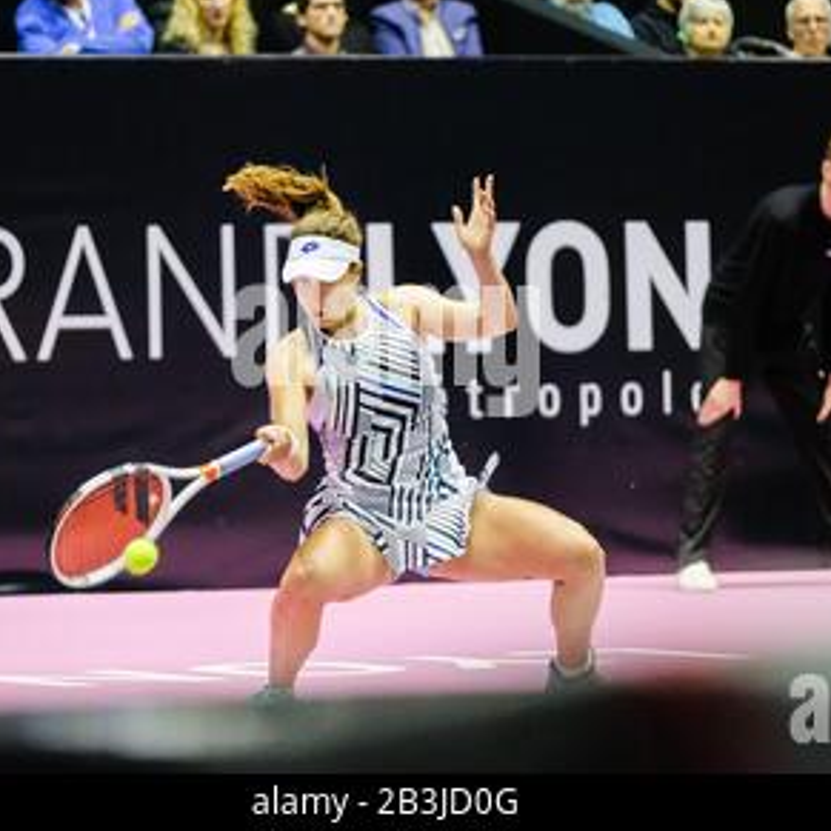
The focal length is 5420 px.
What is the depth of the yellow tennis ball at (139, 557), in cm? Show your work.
Edges: (141, 537), (141, 576)
True size ≈ 8.2 cm
Size in pixels = 576 − 537 = 39 px
Depth = focal length × true size / size in pixels = 5420 × 8.2 / 39 = 1139.6 cm
